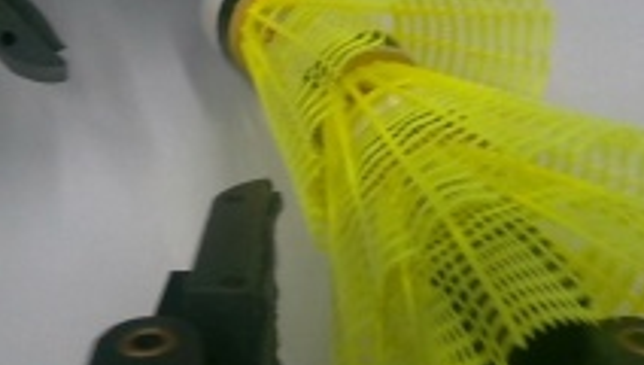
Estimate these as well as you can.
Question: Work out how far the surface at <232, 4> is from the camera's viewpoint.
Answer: 0.159 meters

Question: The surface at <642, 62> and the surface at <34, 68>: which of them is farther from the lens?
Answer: the surface at <642, 62>

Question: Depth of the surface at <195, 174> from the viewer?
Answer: 0.157 meters

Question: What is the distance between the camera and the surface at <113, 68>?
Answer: 0.176 meters

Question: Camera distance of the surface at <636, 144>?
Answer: 0.159 meters

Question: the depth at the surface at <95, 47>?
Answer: 0.180 meters

